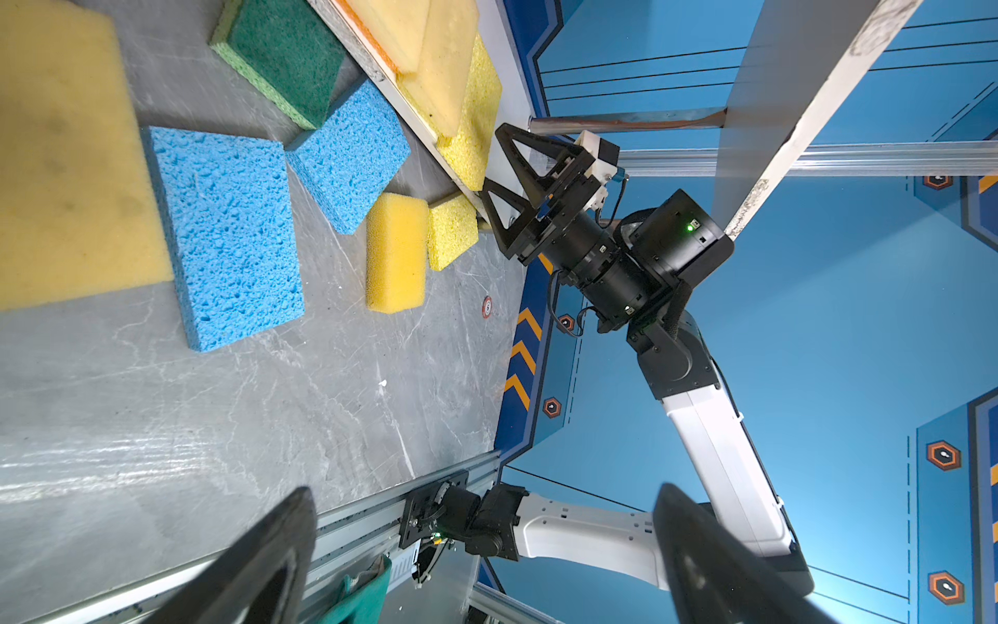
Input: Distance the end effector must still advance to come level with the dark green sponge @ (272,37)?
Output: Along the tool axis, the dark green sponge @ (272,37) sits beyond the tool tip by 21.2 centimeters.
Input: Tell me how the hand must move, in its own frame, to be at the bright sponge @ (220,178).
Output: Along the gripper's own axes, the bright sponge @ (220,178) is offset from the fingertips by 15.9 centimeters to the left, 5.7 centimeters up and 16.3 centimeters forward.
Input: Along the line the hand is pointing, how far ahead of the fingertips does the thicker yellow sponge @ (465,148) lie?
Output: The remaining forward travel before the fingers are even with the thicker yellow sponge @ (465,148) is 31.7 centimeters.
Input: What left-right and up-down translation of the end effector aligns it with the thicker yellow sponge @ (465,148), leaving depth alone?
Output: In its own frame, the gripper should go toward the thicker yellow sponge @ (465,148) by 1.6 centimeters to the left and 6.3 centimeters up.
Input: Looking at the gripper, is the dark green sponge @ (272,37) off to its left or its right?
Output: Relative to the gripper, the dark green sponge @ (272,37) is on the left.
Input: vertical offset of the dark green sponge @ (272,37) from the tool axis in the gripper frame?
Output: Measured in the wrist cam image, the dark green sponge @ (272,37)'s vertical distance from the end effector's aim line is 13.1 centimeters up.
